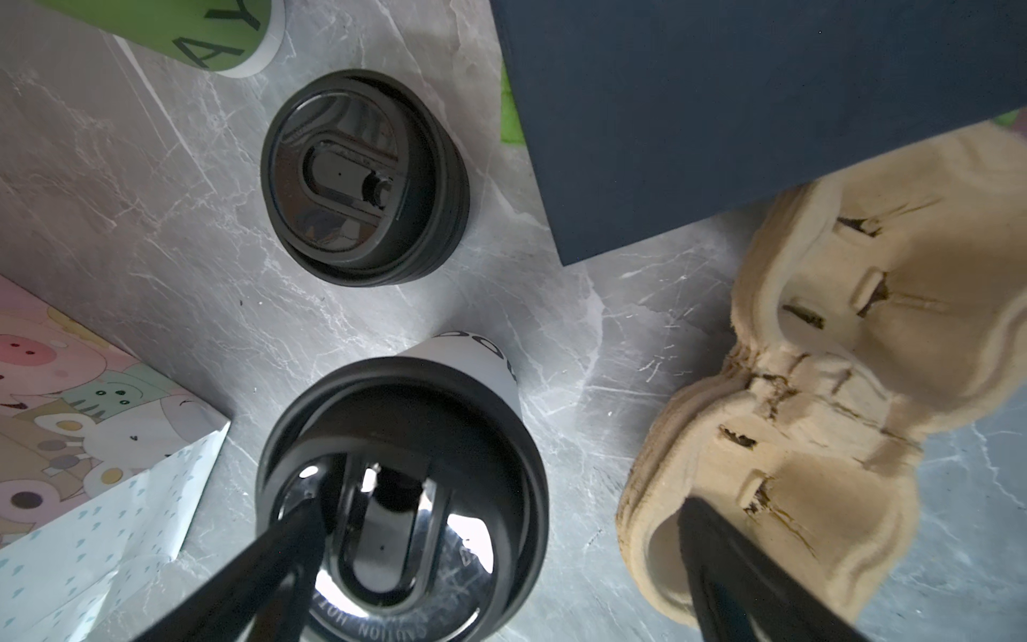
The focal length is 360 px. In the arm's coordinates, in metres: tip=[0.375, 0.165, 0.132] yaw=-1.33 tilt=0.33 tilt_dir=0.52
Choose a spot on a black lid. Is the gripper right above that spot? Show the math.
Black lid: at (361, 166)
Spot straight below the gripper: (497, 515)
Gap right in the picture ≈ -0.061 m
Gap up in the picture ≈ 0.096 m
Picture right, in the arm's axes = (cos(yaw), sin(yaw)) = (cos(-1.33), sin(-1.33)) = (0.238, -0.971)
Picture up, in the arm's axes = (-sin(yaw), cos(yaw)) = (0.971, 0.238)
Move = gap right × picture right + gap up × picture up = -0.061 × (0.238, -0.971) + 0.096 × (0.971, 0.238) = (0.079, 0.082) m
New position = tip + move = (0.375, 0.165) + (0.079, 0.082) = (0.454, 0.247) m
Distance to move = √(0.079² + 0.082²) = 0.114 m
Lined up (within 0.02 m)? 0.114 ≥ 0.02, so no
